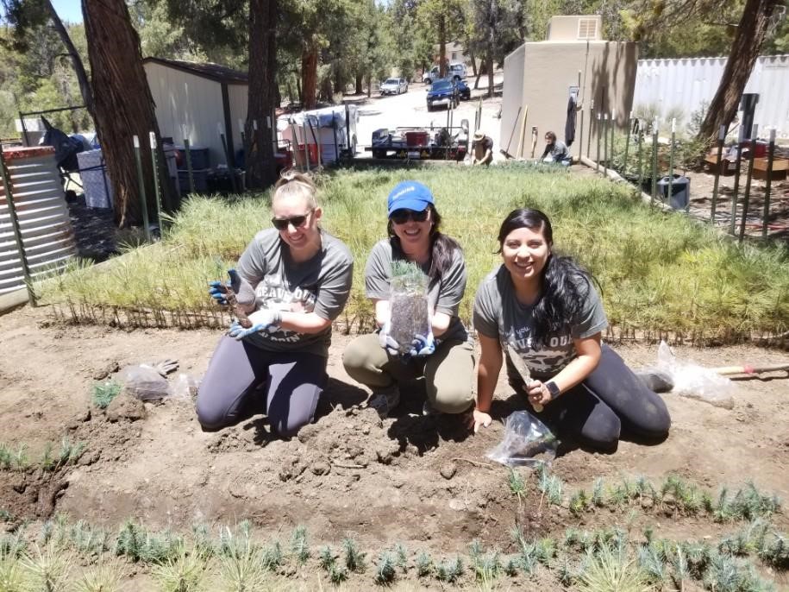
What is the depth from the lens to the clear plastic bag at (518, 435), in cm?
268.2
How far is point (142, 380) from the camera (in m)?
3.34
